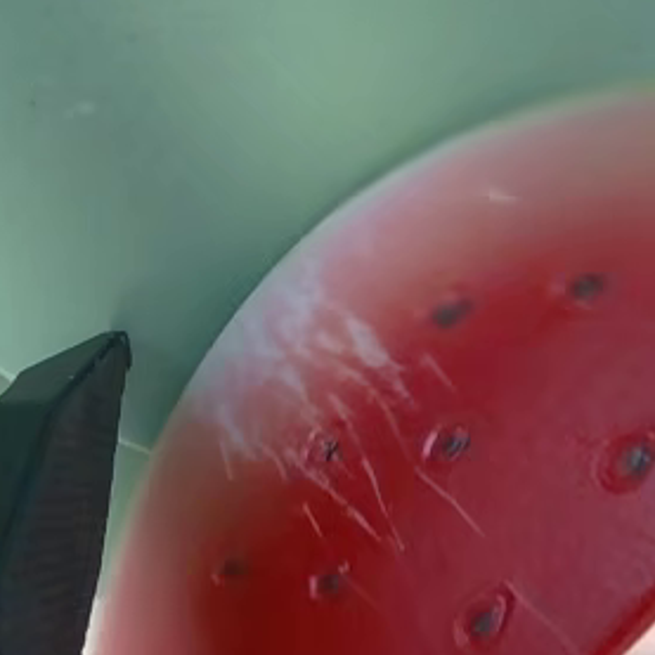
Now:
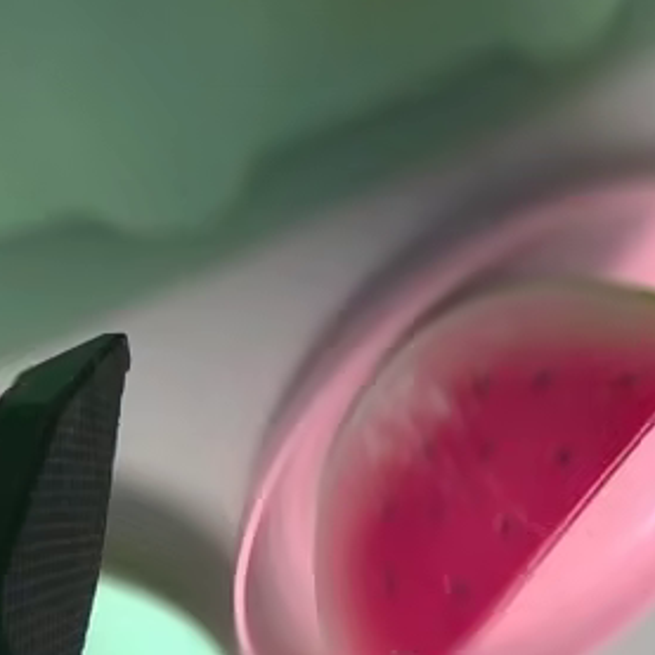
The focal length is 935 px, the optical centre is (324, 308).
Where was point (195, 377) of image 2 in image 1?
out of view
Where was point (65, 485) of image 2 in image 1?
on the gripper
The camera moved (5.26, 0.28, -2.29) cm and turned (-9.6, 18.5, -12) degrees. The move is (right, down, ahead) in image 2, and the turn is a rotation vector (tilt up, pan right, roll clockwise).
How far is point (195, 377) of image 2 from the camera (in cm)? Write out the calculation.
Same point in image 1: out of view, so can't triangulate
Estimated depth ~ 22.0 cm
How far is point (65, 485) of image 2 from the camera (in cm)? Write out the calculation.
Same point in image 1: it moves with the camera, so can't triangulate
Estimated depth ~ 10.0 cm
